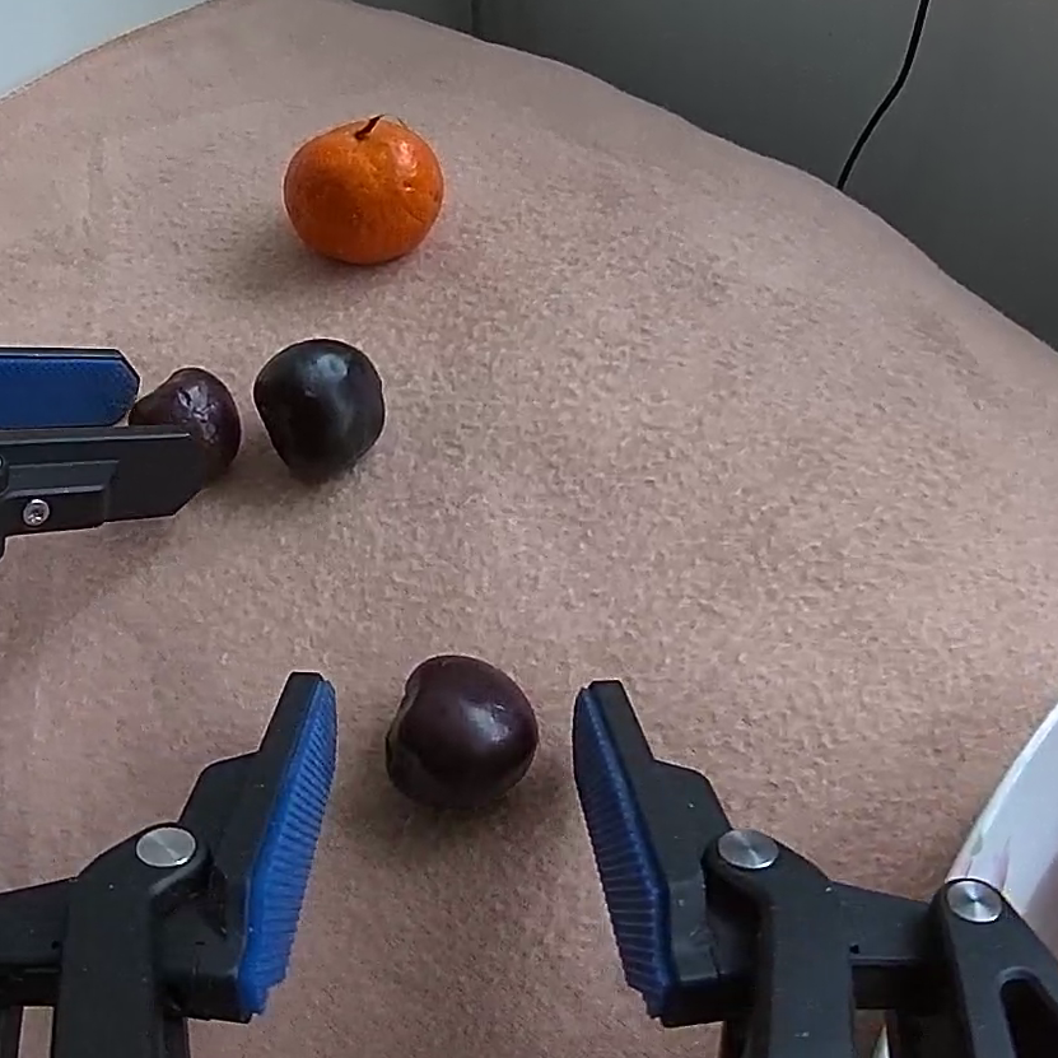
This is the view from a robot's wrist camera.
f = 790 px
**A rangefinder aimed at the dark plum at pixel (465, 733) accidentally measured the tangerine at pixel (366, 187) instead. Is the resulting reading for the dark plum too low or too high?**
too high

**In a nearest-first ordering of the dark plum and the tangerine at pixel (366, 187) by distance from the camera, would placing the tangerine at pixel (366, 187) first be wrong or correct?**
wrong

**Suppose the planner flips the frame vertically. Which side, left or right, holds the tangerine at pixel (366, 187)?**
left

